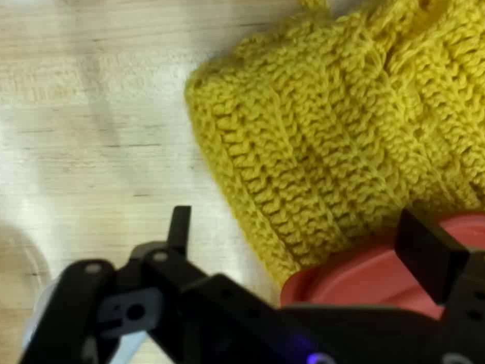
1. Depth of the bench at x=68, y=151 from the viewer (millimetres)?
about 220 millimetres
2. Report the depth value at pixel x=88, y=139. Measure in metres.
about 0.218 metres
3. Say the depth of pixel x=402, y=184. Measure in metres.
about 0.182 metres
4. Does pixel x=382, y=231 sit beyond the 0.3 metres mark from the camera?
no
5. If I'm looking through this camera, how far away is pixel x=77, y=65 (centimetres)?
about 20.8 centimetres
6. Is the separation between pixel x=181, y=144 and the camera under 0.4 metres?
yes
